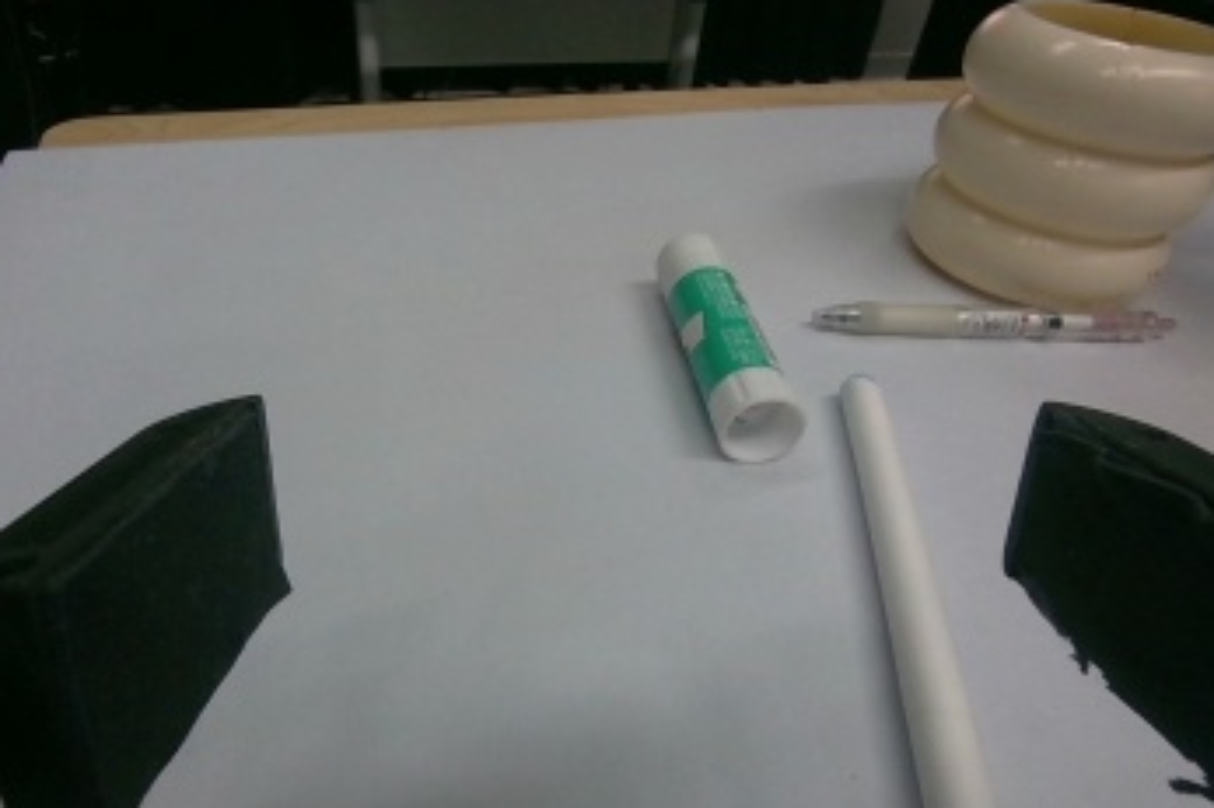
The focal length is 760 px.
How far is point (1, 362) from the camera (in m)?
0.227
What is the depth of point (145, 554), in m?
0.066
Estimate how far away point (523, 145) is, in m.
0.391
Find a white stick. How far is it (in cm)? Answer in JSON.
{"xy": [932, 694], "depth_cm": 16.0}
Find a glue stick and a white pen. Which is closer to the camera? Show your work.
Glue stick: pixel (757, 421), depth ≈ 21.8 cm
White pen: pixel (855, 320), depth ≈ 27.7 cm
Comparison: 21.8 < 27.7
Closer: glue stick
